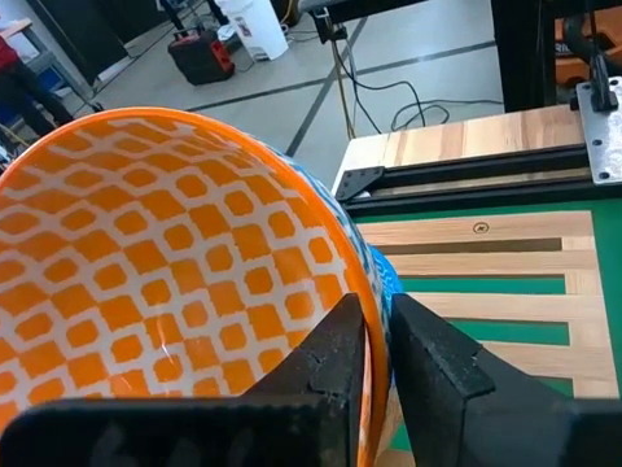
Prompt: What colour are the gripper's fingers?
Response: Black

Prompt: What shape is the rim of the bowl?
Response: The bowl's rim is round.

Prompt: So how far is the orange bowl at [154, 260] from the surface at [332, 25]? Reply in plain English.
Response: I get 0.83 m.

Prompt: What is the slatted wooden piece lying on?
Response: The slatted wooden piece is lying on a green surface.

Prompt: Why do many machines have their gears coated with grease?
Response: Grease reduces friction and wear between the gear teeth.

